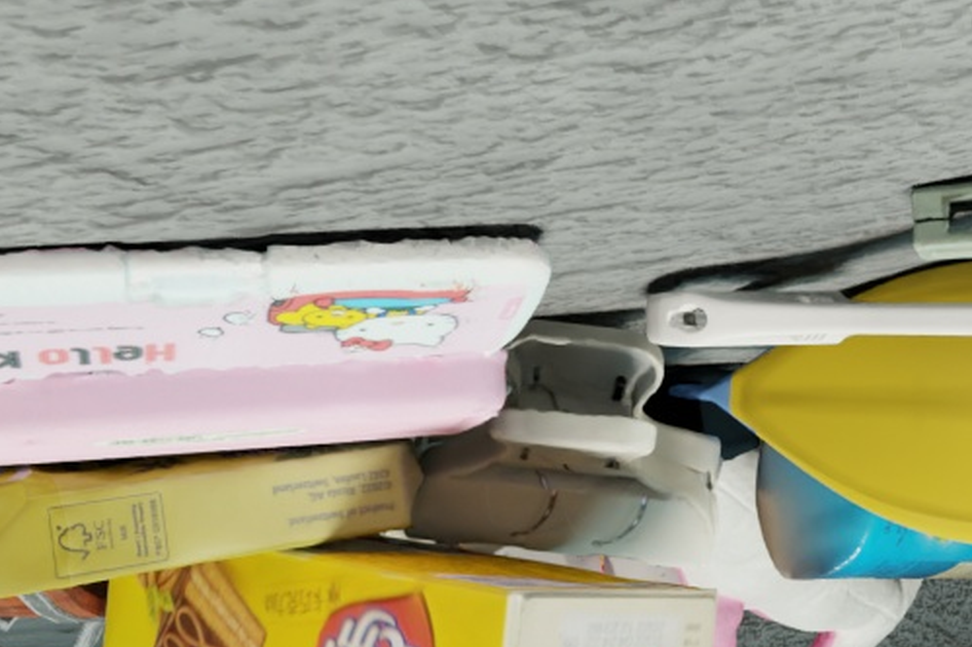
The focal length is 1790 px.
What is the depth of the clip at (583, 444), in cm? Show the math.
Endpoints: (420, 457), (714, 494)
Physical size ≈ 11.3 cm
Size in pixels = sqrt((714 - 420)^2 + (494 - 457)^2) = 296 px
Distance = focal length * physical size / size in pixels = 1790 * 11.3 / 296 = 68.3 cm
